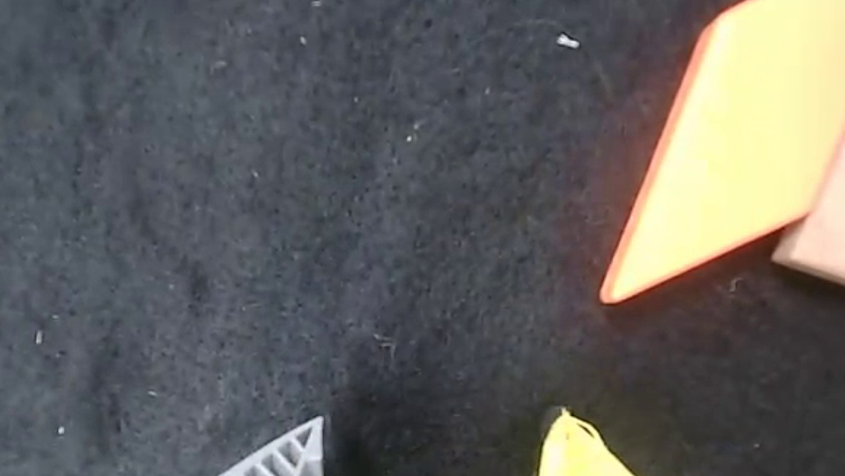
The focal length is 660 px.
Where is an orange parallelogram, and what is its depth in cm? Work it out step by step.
Location: (743, 142)
Edge pixels: (664, 125), (818, 186)
Size in the image = √((818 - 664)² + (186 - 125)²) = 166 px
Physical size ≈ 2.6 cm
Distance = focal length · physical size / size in the image = 660 · 2.6 / 166 = 10.3 cm
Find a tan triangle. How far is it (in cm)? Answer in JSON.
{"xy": [825, 229], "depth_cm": 10.7}
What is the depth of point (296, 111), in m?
0.122
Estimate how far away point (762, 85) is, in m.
0.108
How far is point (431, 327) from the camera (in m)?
0.122
